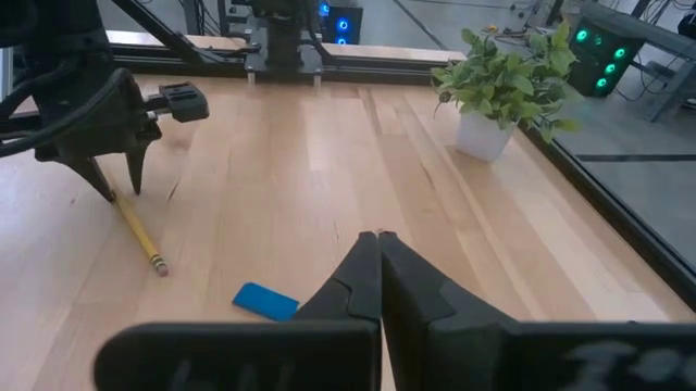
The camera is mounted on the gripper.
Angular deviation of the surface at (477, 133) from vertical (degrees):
19
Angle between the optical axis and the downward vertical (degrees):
49
